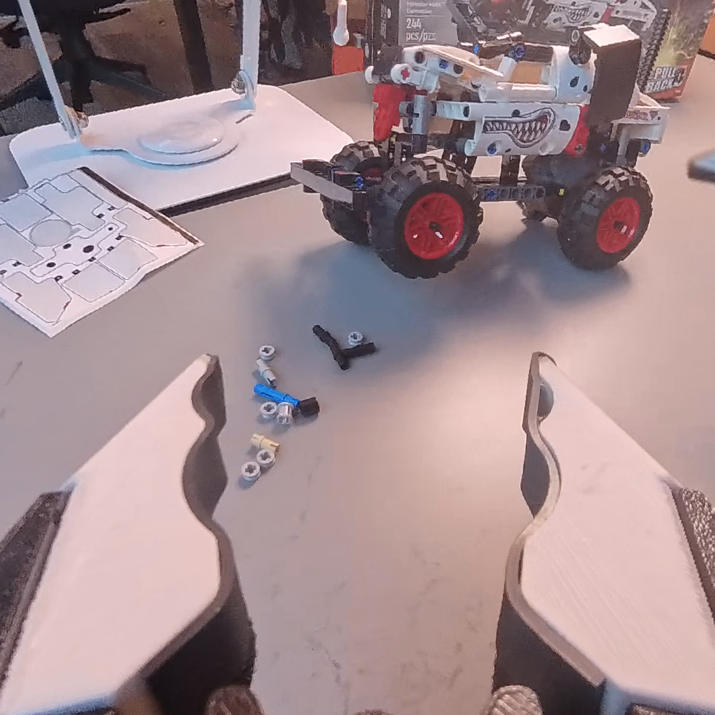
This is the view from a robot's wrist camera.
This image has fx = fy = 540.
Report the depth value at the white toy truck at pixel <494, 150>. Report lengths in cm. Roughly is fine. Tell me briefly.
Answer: 28 centimetres from the camera.
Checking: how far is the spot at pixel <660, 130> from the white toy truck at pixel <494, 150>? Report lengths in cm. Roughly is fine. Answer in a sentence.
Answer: I'd say 10 centimetres.
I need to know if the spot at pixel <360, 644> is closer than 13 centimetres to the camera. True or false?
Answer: False.
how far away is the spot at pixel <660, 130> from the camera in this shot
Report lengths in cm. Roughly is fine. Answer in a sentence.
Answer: That's 30 centimetres.
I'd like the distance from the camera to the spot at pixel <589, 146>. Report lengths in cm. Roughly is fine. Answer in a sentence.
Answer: It's 30 centimetres away.
